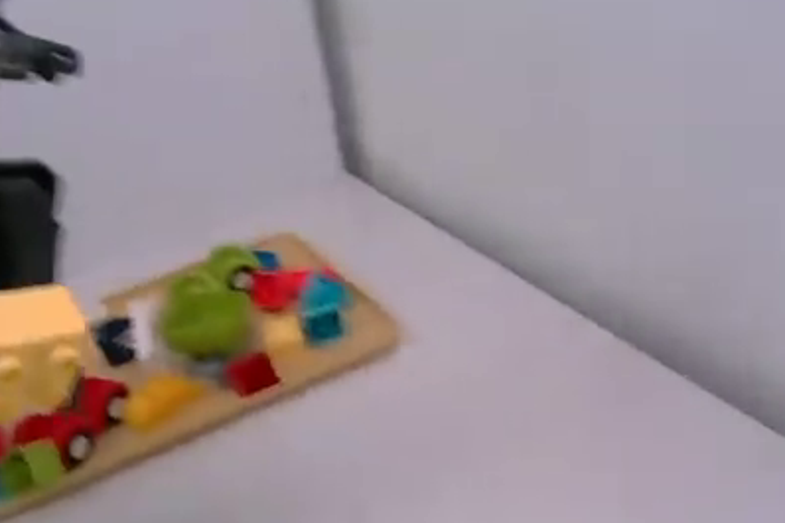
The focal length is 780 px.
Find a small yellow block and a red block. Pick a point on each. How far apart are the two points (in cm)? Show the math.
Small yellow block: pixel (158, 397), depth ≈ 62.2 cm
Red block: pixel (251, 373), depth ≈ 62.1 cm
Gap in the image plane ≈ 7.7 cm
Depth gap = 62.2 - 62.1 = 0.1 cm
Straight-line distance = √(gap in the image plane² + depth gap²) = √(7.7² + 0.1²) = 7.7 cm
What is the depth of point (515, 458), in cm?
52.0
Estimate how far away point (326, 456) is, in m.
0.56
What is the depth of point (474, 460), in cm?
52.5
